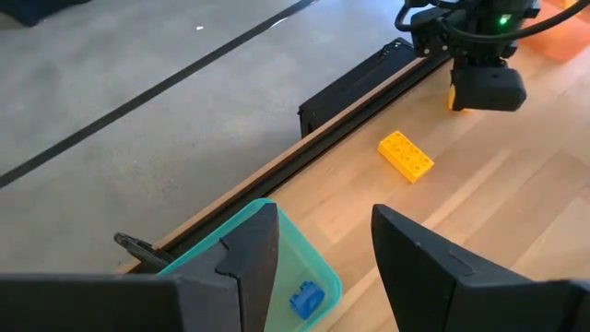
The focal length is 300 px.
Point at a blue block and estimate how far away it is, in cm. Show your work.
Location: (306, 301)
Endpoints: (296, 311), (317, 286)
Size in the image = √((317 − 296)² + (311 − 286)²) = 33 px
Real size ≈ 3.1 cm
Depth = focal length × real size / size in the image = 300 × 3.1 / 33 = 28.2 cm
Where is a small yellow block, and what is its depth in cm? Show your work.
Location: (412, 162)
Endpoints: (386, 138), (424, 174)
Size in the image = √((424 − 386)² + (174 − 138)²) = 52 px
Real size ≈ 6.5 cm
Depth = focal length × real size / size in the image = 300 × 6.5 / 52 = 37.5 cm
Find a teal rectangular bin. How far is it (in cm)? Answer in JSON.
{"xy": [301, 266], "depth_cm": 33.5}
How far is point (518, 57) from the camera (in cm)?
47.6
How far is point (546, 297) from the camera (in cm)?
3.9
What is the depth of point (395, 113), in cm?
43.3
